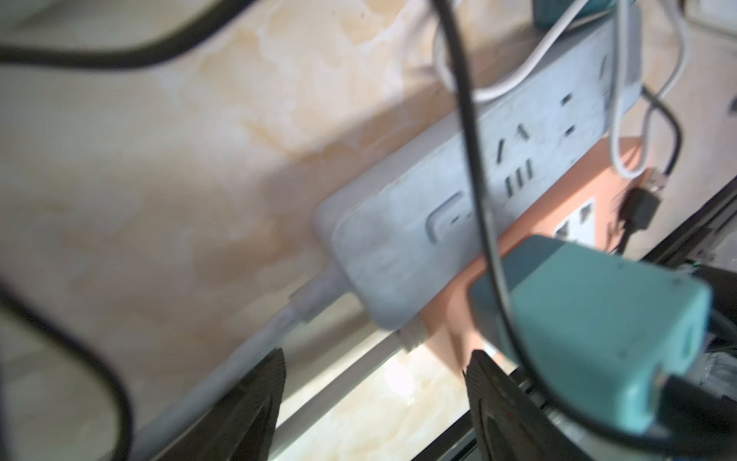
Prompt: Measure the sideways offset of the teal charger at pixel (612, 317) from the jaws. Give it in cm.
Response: Estimate: 6 cm to the right.

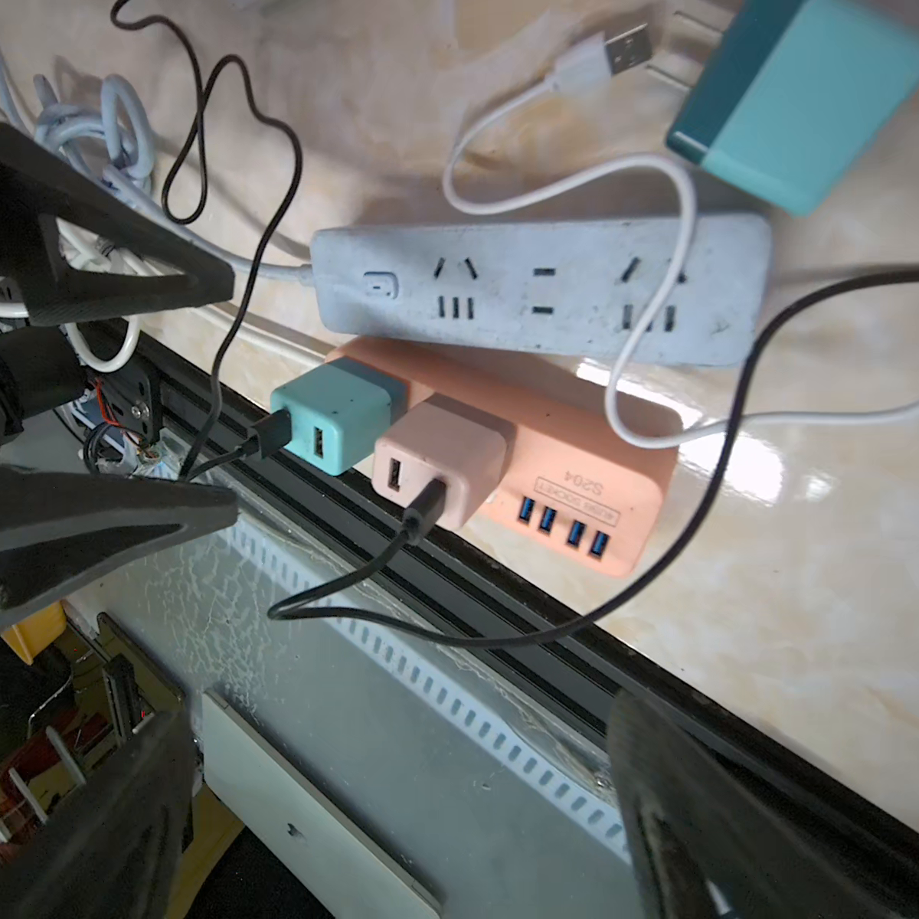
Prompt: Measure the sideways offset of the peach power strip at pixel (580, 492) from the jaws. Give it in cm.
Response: Estimate: 7 cm to the right.

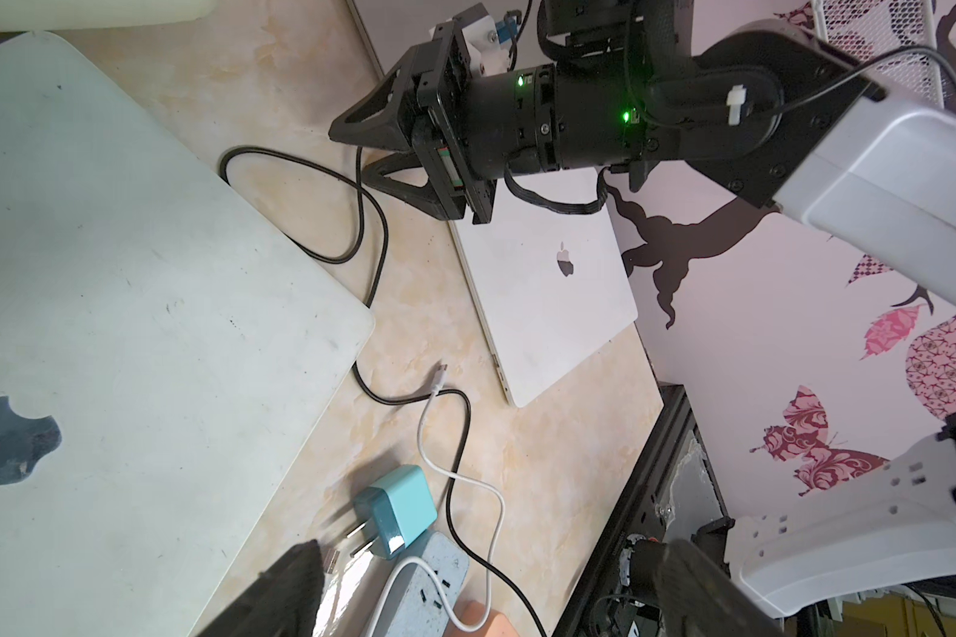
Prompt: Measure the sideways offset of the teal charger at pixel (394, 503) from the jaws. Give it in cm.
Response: Estimate: 6 cm to the left.

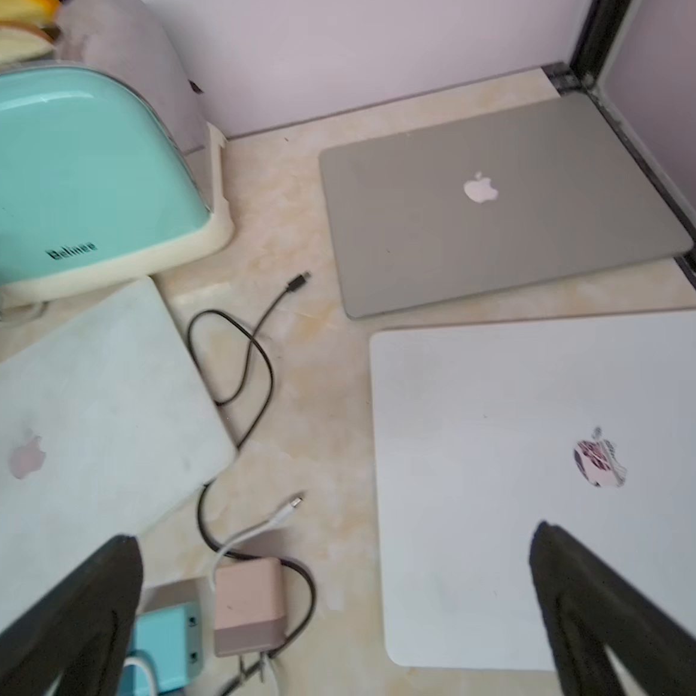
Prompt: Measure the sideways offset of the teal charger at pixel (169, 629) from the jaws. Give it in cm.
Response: Estimate: 11 cm to the left.

